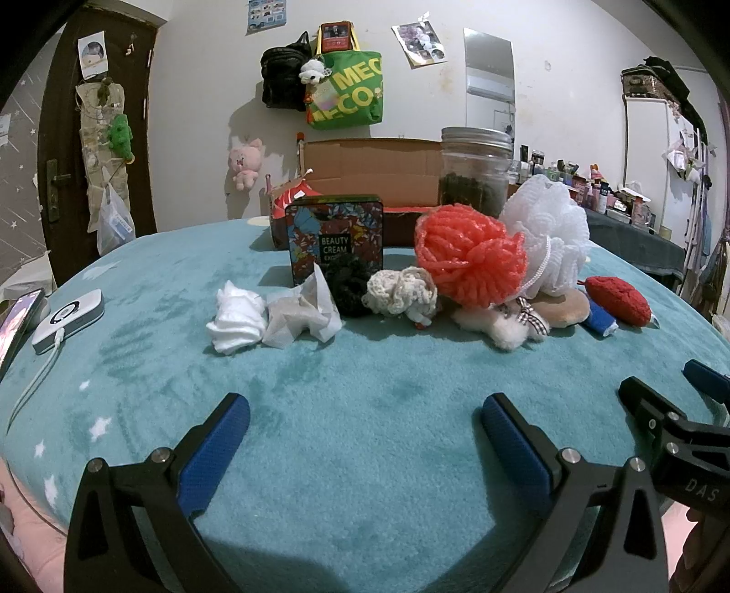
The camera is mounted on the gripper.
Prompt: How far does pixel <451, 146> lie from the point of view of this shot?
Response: 171 millimeters.

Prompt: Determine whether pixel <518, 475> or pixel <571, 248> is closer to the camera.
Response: Pixel <518, 475>.

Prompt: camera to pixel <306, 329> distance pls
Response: 161 millimeters.

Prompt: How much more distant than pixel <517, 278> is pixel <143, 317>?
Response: 41 millimeters.

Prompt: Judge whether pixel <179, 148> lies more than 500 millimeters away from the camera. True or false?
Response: True.

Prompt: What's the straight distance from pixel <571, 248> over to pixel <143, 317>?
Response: 321 millimeters.

